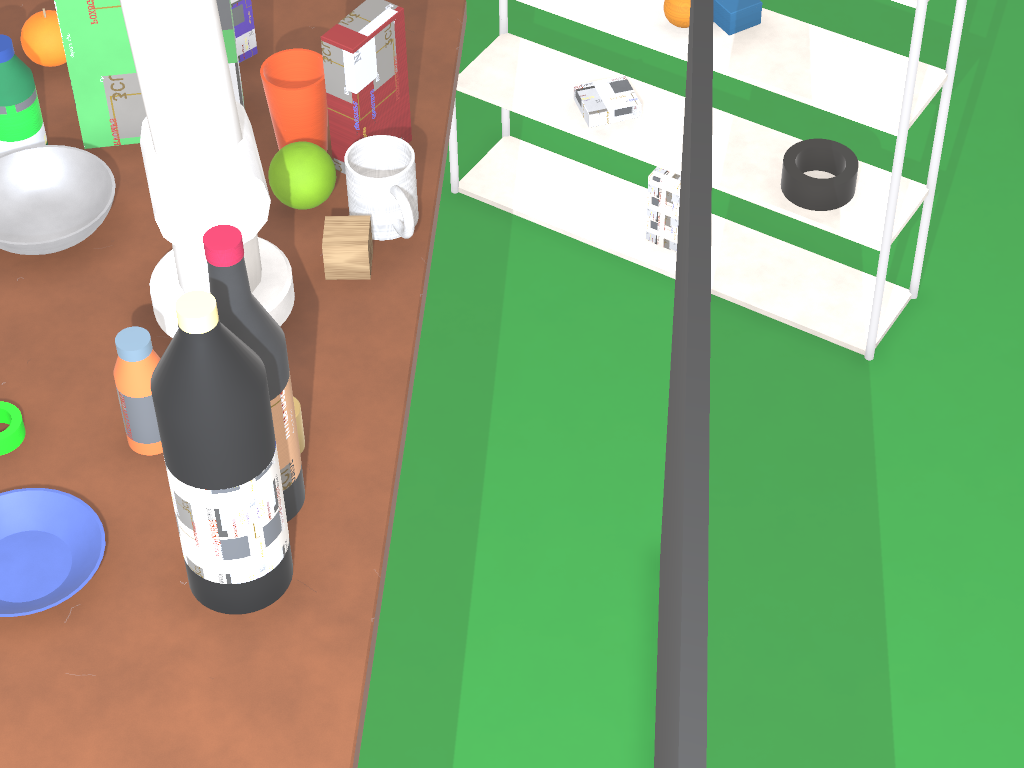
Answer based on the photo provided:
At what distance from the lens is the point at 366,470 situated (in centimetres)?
185.3

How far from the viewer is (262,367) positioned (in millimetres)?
1610

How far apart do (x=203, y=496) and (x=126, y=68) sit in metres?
0.632

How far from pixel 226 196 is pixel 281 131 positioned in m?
0.279

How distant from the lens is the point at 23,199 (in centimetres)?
210.5

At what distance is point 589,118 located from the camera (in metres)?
3.310

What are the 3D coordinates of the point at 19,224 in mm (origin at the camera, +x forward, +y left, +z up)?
(2083, 486, 157)

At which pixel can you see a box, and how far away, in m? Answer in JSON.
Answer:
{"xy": [366, 77], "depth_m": 2.048}

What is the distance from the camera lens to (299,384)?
1928mm

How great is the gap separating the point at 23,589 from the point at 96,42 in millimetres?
599

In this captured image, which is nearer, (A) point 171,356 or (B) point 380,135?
(A) point 171,356

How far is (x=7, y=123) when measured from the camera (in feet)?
6.897

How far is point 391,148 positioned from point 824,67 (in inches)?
46.41

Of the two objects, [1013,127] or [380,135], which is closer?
[380,135]

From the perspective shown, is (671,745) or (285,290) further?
(285,290)

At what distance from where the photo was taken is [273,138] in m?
2.177

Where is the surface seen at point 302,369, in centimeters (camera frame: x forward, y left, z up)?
(194.2, 19.3, 1.3)

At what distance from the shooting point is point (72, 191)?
2108 millimetres

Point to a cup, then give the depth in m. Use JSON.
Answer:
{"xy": [296, 96], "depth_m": 2.064}
